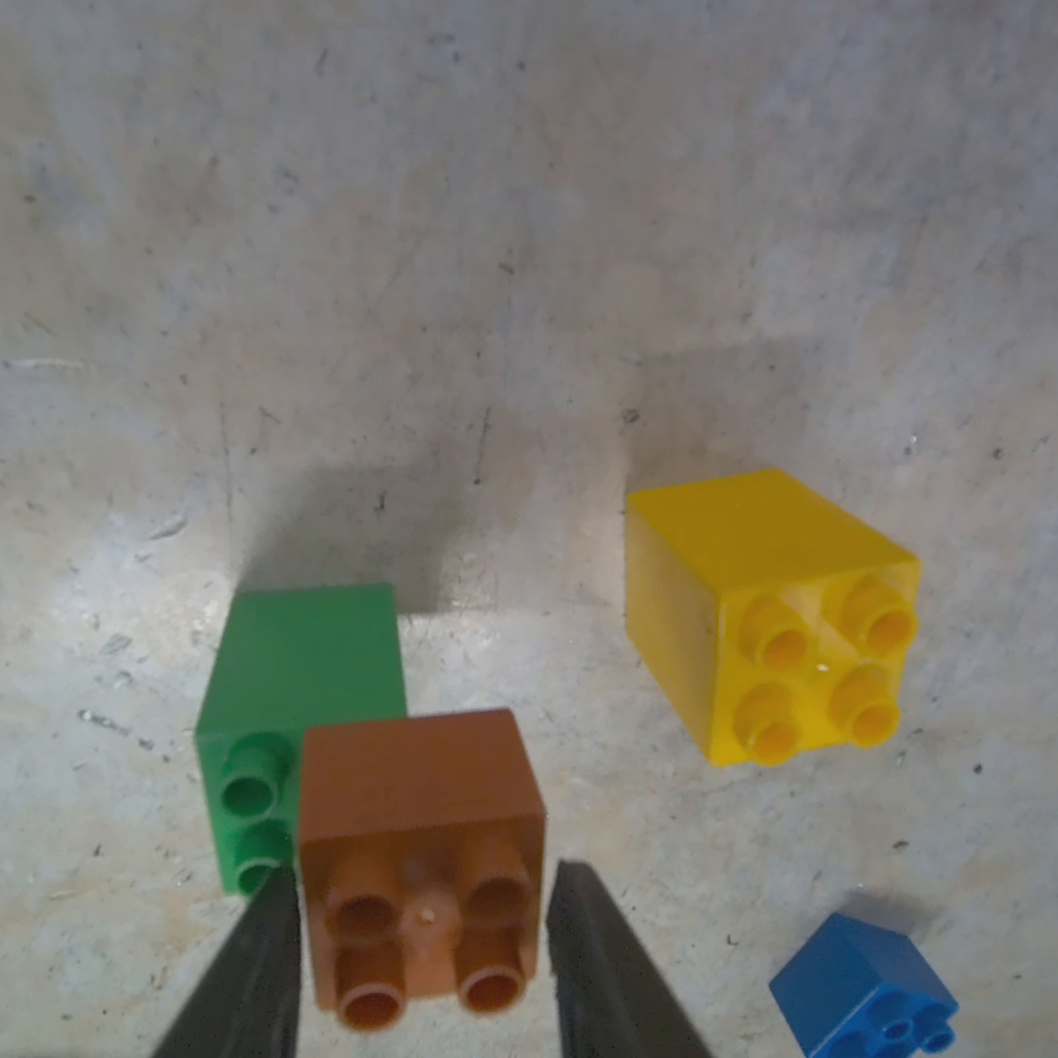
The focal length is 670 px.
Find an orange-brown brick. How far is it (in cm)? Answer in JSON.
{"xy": [418, 793], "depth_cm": 8.8}
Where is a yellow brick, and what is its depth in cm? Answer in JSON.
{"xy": [736, 586], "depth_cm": 10.2}
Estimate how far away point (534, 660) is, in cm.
14.7
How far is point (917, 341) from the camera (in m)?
0.130
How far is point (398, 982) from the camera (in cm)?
8.7
